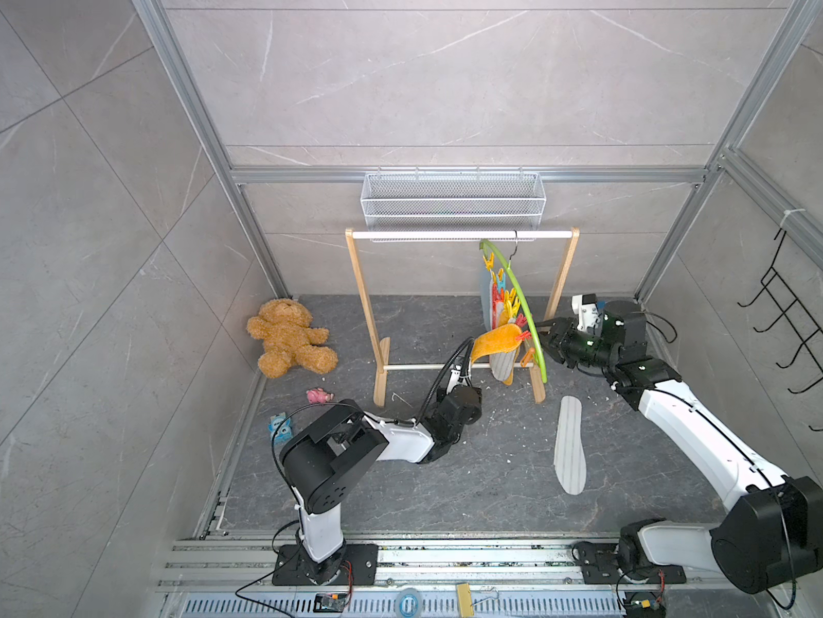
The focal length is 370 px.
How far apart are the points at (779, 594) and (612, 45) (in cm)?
112.2
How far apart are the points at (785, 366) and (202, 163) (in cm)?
130.8
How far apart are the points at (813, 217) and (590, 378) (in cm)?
56.5
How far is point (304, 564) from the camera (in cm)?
70.0
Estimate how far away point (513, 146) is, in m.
0.892
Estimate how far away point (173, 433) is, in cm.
75.9
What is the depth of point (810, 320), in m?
0.690
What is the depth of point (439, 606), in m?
0.712
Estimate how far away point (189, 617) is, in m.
0.706
